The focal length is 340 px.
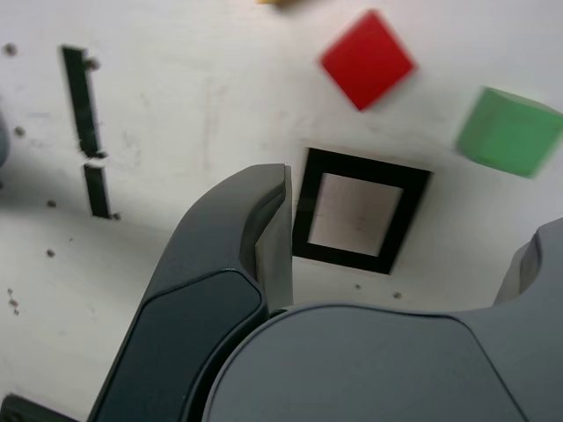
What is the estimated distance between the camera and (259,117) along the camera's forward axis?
254 mm

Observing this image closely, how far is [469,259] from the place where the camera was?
0.965ft

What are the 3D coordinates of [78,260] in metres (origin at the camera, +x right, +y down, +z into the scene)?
(-0.210, 0.052, 0.358)

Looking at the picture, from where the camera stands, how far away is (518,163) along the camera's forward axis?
0.676ft

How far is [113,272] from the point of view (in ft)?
1.188

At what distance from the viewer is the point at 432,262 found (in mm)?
301

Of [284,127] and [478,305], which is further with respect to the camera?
[478,305]

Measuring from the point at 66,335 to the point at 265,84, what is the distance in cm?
40.4

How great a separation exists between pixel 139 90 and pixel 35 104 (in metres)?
0.092

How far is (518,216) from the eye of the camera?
0.267 m

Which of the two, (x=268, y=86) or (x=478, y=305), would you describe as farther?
(x=478, y=305)

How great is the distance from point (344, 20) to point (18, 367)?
1.970 ft

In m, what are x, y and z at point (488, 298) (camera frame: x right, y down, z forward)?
(0.192, 0.080, 0.312)

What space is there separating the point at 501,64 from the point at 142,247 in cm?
32.8

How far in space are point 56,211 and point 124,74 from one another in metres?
0.162

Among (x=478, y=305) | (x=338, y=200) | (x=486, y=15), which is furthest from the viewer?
(x=478, y=305)

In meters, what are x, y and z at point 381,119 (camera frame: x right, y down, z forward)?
(0.072, -0.065, 0.242)

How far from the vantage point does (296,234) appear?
0.304 m

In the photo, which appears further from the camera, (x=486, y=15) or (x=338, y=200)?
(x=338, y=200)

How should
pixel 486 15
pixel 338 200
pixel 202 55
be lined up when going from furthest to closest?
1. pixel 338 200
2. pixel 202 55
3. pixel 486 15

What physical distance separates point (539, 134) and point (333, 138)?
125 millimetres

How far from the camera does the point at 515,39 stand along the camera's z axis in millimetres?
205

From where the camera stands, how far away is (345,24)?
0.213 metres
